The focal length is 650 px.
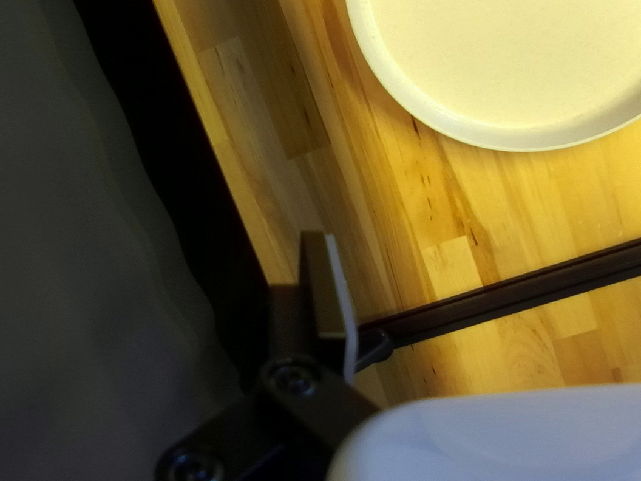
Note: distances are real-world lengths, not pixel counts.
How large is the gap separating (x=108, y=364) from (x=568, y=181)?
366 mm

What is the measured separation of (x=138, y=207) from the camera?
0.595 meters

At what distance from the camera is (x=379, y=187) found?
49.1cm

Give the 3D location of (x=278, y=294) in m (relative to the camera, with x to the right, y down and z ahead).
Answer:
(-0.009, 0.011, 0.133)

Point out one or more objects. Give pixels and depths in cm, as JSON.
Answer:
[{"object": "white plate", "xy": [517, 28], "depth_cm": 45.6}]

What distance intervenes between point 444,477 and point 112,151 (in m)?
0.565

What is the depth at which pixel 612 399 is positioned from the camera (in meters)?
0.082

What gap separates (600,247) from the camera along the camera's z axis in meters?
0.499

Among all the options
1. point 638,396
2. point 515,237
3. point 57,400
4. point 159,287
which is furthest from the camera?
point 159,287

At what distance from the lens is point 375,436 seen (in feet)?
0.250

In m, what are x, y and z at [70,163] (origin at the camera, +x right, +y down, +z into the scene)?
(-0.208, -0.065, 0.522)

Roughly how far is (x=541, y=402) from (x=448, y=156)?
1.366 feet

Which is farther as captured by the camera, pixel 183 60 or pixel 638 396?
pixel 183 60

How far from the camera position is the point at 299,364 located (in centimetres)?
10.6

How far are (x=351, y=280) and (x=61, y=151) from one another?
25.9 cm

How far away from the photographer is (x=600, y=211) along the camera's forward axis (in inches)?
19.38

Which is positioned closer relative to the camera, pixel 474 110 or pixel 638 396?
pixel 638 396

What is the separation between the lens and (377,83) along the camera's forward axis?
0.471m
